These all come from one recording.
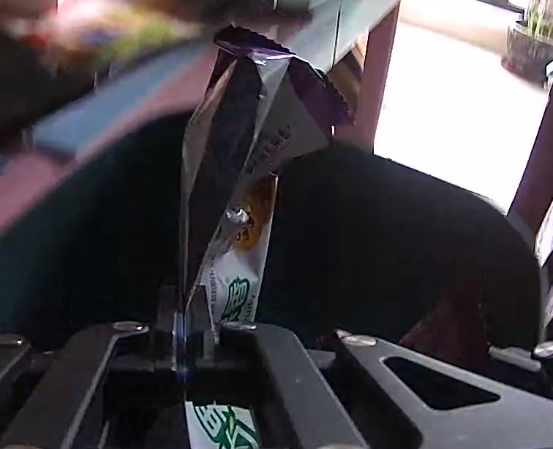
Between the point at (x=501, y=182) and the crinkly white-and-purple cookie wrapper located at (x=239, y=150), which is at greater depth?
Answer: The point at (x=501, y=182) is deeper.
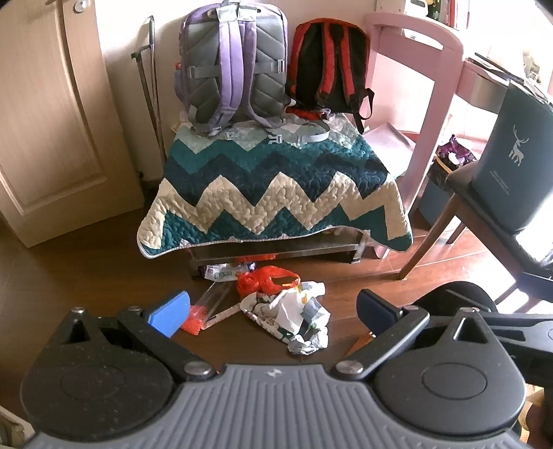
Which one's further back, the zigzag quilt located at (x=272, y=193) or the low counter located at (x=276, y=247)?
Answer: The more distant is the low counter.
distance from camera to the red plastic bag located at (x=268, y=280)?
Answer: The red plastic bag located at (x=268, y=280) sits about 0.81m away.
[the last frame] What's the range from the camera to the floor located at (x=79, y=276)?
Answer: It's about 0.84m away.
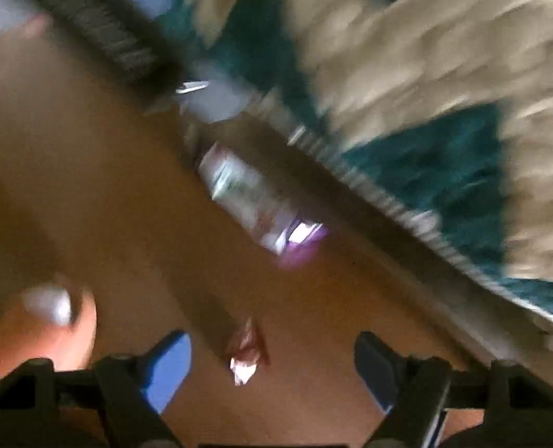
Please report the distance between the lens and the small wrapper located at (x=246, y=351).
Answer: It's about 0.41m away.
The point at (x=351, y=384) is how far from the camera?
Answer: Estimated at 0.41m.
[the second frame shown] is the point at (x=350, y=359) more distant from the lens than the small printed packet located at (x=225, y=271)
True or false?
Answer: false
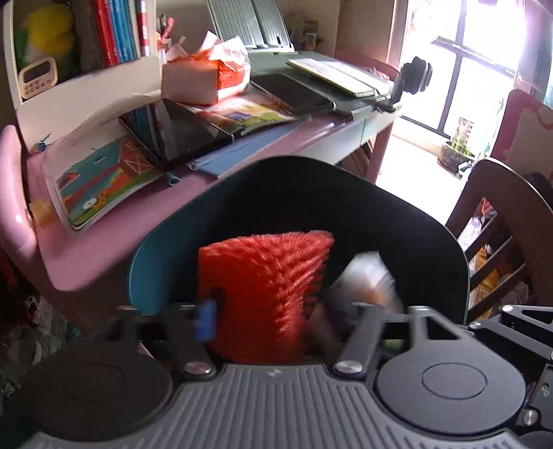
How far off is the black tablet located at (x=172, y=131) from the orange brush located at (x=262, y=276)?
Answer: The distance is about 0.19m.
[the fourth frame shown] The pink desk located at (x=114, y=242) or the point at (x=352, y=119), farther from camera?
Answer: It would be the point at (x=352, y=119).
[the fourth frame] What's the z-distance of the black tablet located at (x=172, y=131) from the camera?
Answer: Its depth is about 0.24m.
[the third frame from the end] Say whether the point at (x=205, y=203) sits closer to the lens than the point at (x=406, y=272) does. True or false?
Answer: true
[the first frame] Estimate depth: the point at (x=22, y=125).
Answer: About 0.24m.
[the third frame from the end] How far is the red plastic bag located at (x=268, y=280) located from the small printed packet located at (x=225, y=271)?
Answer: Somewhere around 0.16m.
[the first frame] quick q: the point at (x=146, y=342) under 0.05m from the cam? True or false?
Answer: false
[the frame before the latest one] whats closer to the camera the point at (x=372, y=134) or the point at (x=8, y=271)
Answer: The point at (x=372, y=134), by the look of it.
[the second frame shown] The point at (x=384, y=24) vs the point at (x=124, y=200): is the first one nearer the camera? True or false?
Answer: true
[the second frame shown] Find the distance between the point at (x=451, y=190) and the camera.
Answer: Its depth is about 0.85m.
